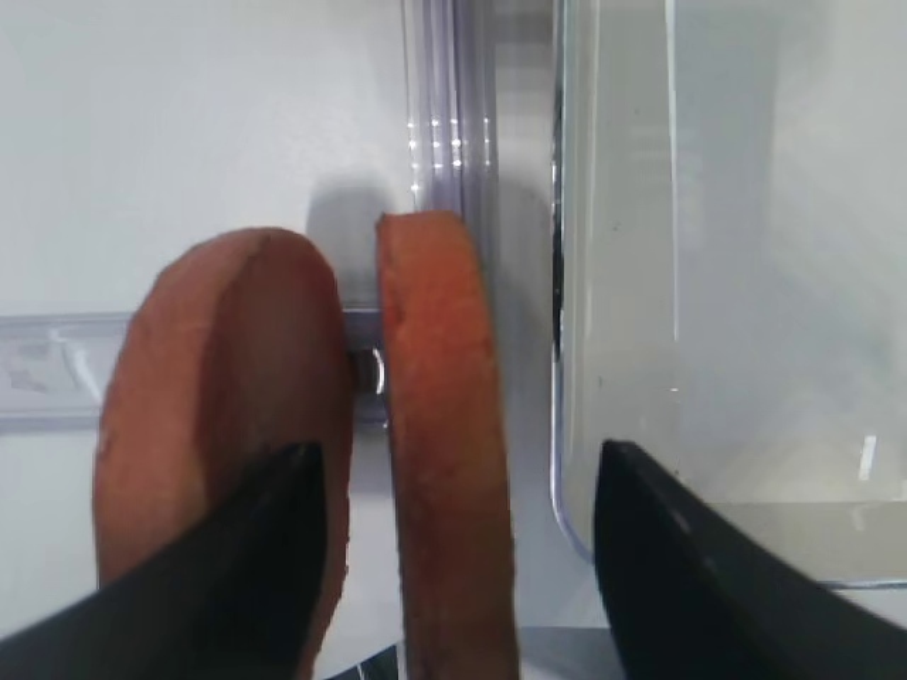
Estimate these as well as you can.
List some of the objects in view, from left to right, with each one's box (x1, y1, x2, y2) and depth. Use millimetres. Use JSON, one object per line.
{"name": "clear plastic strip", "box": [0, 309, 387, 434], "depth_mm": 198}
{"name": "clear plastic strip", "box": [402, 0, 497, 282], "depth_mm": 168}
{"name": "clear plastic container", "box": [553, 0, 907, 588], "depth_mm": 174}

